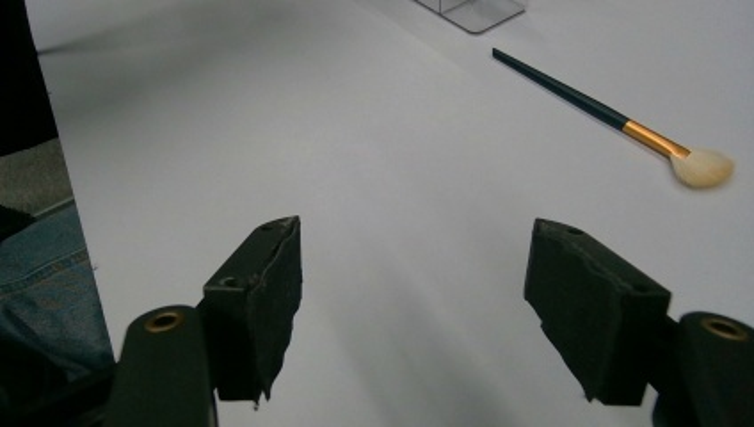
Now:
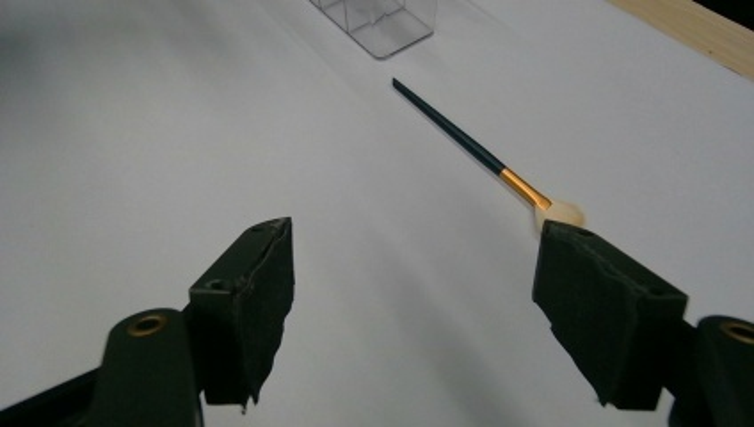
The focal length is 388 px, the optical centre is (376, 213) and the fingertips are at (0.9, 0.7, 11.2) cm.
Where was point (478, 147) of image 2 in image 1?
[594, 102]
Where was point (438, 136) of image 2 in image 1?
[544, 97]
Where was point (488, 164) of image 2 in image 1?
[606, 119]
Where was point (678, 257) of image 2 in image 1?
out of view
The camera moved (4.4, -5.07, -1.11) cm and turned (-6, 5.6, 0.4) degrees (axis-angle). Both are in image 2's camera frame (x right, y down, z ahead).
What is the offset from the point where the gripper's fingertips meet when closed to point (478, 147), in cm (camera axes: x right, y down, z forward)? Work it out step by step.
In image 1: (594, 102)
Lens distortion: small
Without the rotation = (594, 102) rotated by (6, -5.6, -0.4) degrees = (552, 62)
Shift in y = 62 − 147 = -85 px
Pixels from centre = 62 − 213 = -151 px
Depth = (focal length × move down − pixels from centre × move ahead) ÷ shift = (388 × (-5.07) − (-151) × (-1.11)) ÷ (-85) = (-1967.16 − 167.61) ÷ (-85) = -2134.77 ÷ (-85) = 25.1 cm
Right of the camera = (x − centre x) × depth ÷ focal length = (478 − 376) × 25.1 ÷ 388 = 6.6 cm
Down from the camera = (y − centre y) × depth ÷ focal length = (147 − 213) × 25.1 ÷ 388 = -4.3 cm
From the fingertips = (right, down, depth) − fingertips = (6.6, -4.3, 25.1) − (0.9, 0.7, 11.2) = (5.7, -5.0, 13.9) cm
Between the fingers? no
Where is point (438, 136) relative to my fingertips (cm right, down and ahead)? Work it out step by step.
In image 1: (544, 97)
Lens distortion: small
Without the rotation = (544, 97) rotated by (6, -5.6, -0.4) degrees = (505, 55)
Shift in y = 55 − 136 = -81 px
Pixels from centre = 55 − 213 = -158 px
Depth = (focal length × move down − pixels from centre × move ahead) ÷ shift = (388 × (-5.07) − (-158) × (-1.11)) ÷ (-81) = (-1967.16 − 175.38) ÷ (-81) = -2142.54 ÷ (-81) = 26.5 cm
Right of the camera = (x − centre x) × depth ÷ focal length = (438 − 376) × 26.5 ÷ 388 = 4.2 cm
Down from the camera = (y − centre y) × depth ÷ focal length = (136 − 213) × 26.5 ÷ 388 = -5.3 cm
From the fingertips = (right, down, depth) − fingertips = (4.2, -5.3, 26.5) − (0.9, 0.7, 11.2) = (3.3, -6.0, 15.3) cm
Between the fingers? no
